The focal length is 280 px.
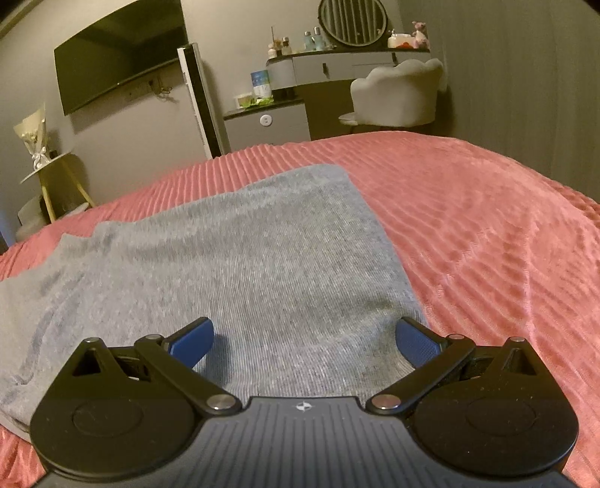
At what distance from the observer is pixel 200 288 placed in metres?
0.18

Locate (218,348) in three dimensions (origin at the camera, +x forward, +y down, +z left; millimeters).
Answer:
(146, 51, 49)

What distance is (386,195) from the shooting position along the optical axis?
28.2 centimetres

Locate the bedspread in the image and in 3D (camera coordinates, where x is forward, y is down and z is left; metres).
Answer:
(469, 225), at (0.215, -0.028, -0.144)

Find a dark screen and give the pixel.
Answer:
[120, 60]

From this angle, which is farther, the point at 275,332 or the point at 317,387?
the point at 275,332

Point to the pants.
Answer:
(244, 255)

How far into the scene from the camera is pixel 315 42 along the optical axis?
4.149 feet

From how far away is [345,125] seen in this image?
1.35m

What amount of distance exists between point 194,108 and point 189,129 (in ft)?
1.02

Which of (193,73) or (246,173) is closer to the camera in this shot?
(246,173)

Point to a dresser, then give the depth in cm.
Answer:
(311, 67), 114.3 cm

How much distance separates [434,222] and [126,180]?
2.03m

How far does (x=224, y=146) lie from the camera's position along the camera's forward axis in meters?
1.46

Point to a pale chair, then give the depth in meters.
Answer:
(398, 97), 1.054 meters

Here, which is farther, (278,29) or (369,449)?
(278,29)

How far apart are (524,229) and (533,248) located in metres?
0.03

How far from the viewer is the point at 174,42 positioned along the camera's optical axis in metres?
1.19

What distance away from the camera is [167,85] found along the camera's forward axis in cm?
138.1

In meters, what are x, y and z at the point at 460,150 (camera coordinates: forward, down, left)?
(0.391, -0.177, -0.258)

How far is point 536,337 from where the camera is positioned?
11.7cm

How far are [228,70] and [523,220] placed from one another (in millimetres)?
1706
